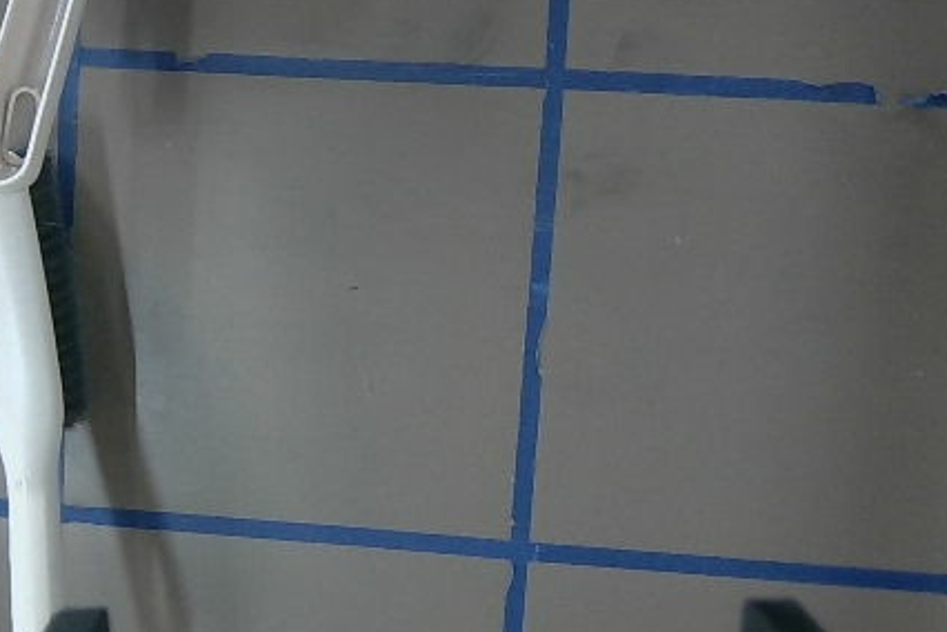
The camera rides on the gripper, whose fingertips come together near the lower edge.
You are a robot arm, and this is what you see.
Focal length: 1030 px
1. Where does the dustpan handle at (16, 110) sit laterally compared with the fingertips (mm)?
Left: 157 millimeters
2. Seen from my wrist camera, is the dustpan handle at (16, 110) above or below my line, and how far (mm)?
Up: 88 millimeters
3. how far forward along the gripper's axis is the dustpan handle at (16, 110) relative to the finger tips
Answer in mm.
305 millimeters
